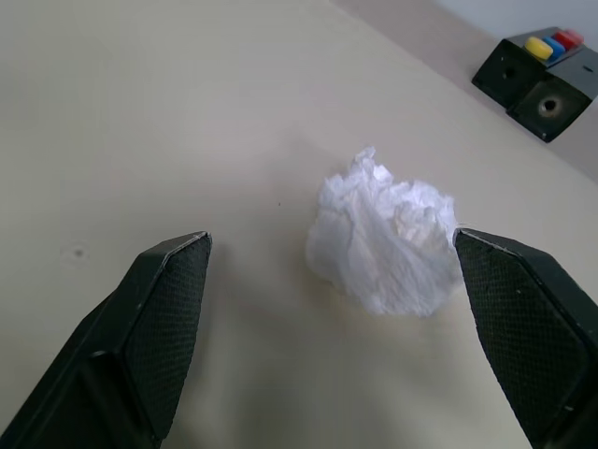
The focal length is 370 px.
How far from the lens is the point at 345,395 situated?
0.101 meters

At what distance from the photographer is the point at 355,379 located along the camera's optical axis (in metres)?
0.105

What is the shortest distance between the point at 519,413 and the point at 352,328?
0.169 feet

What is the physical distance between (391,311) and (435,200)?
37 millimetres

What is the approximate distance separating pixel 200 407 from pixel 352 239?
59mm

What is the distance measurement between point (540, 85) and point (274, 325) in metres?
0.288

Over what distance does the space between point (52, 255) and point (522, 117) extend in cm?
32.4

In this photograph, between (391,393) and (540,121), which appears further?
(540,121)

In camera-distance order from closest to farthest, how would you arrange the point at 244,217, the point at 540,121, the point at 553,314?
the point at 553,314
the point at 244,217
the point at 540,121

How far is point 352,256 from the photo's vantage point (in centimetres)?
10.6

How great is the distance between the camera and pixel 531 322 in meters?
0.068

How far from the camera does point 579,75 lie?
0.952 feet

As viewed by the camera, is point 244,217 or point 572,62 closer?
point 244,217

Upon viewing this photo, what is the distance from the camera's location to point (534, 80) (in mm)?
281

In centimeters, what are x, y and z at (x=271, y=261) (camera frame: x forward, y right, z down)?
(12.1, -0.8, 1.3)

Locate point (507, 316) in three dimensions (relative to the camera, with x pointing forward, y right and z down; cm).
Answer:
(7.6, 4.4, 2.0)

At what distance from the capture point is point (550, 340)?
63 mm

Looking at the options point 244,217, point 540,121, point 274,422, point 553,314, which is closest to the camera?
point 553,314

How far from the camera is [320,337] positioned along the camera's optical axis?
0.111 m

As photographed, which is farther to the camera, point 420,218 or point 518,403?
point 420,218

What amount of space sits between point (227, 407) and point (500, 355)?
6.4 centimetres

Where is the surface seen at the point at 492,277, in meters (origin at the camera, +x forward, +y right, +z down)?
(0.082, 0.044, 0.012)

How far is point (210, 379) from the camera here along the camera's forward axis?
0.303ft
